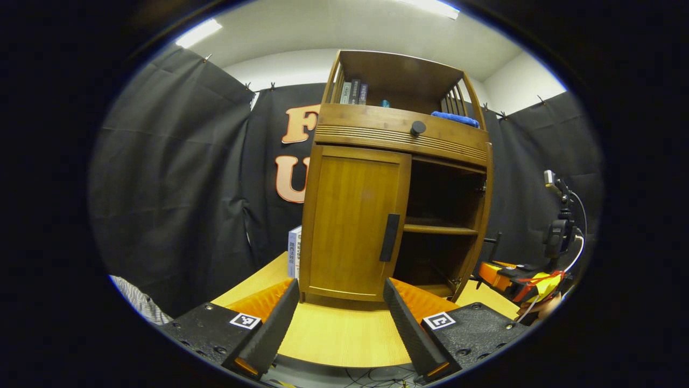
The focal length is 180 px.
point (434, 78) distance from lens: 0.57 m
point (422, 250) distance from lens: 0.81 m
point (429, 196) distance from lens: 0.79 m
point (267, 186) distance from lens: 1.06 m
